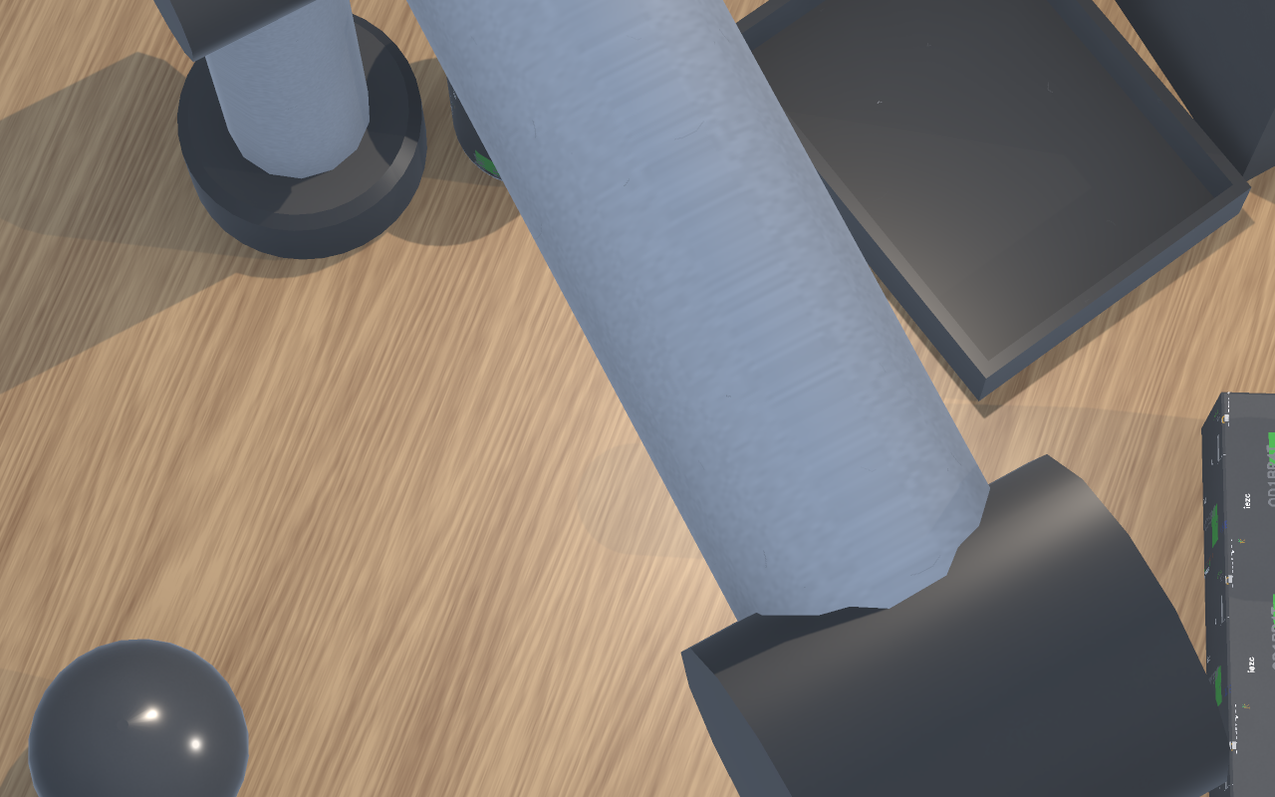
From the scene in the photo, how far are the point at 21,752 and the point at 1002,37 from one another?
400 millimetres

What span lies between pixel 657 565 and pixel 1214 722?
55.9 centimetres

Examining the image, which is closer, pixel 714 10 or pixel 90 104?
pixel 714 10

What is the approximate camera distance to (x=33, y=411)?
3.555ft

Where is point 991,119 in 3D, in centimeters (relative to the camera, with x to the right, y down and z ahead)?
(11.8, -9.3, 111.1)

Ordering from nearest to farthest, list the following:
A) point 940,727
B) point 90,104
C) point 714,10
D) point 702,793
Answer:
point 940,727 < point 714,10 < point 702,793 < point 90,104

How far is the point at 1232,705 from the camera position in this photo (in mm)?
1012

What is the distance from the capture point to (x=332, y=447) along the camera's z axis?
3.542 ft

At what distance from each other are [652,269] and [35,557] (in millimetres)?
584

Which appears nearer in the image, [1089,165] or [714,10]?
[714,10]

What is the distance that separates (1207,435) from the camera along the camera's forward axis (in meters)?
1.067

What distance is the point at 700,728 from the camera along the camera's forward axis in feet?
3.450

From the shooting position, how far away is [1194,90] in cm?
109.9

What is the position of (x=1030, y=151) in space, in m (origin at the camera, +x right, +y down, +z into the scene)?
(0.131, -0.082, 1.107)

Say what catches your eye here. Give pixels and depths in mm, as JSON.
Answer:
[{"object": "ball", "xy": [138, 726], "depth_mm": 984}]

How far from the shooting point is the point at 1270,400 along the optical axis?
104.1 cm

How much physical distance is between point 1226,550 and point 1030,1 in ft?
0.692

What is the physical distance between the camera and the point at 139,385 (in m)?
1.086
